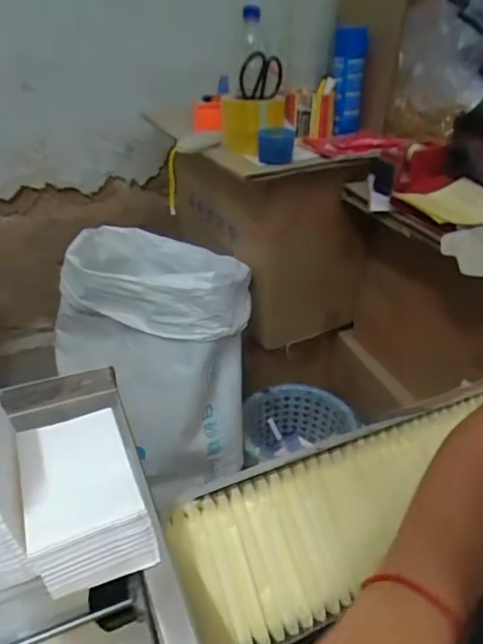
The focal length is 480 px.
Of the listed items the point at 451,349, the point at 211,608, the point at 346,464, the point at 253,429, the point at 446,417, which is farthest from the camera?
the point at 253,429

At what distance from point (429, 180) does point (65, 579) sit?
78.4cm

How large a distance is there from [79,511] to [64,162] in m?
1.257

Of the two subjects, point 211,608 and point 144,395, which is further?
point 144,395

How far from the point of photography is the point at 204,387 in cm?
88.7

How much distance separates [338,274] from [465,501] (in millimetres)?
782

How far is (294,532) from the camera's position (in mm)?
405

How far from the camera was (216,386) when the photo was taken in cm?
91.1

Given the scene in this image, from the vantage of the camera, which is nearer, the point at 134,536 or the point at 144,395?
the point at 134,536

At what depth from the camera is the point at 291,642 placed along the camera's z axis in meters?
0.373

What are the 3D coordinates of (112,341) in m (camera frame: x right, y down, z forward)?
(-0.243, 0.036, 0.897)

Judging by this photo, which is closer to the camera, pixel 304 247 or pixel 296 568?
pixel 296 568

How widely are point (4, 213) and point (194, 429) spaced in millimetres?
943

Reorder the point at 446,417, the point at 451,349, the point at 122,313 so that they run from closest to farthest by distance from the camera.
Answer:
the point at 446,417 < the point at 122,313 < the point at 451,349

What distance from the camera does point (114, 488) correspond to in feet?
0.993

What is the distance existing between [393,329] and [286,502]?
707mm

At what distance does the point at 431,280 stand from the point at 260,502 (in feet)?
1.866

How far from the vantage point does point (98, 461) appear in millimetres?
321

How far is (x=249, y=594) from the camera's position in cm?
38.0

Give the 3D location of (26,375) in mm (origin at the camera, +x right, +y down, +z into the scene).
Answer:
(-756, 188, 1680)

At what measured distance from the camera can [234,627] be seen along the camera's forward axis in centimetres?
36.9

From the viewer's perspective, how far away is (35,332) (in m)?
1.630

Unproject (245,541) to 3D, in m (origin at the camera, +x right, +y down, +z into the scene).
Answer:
(0.003, 0.179, 0.390)
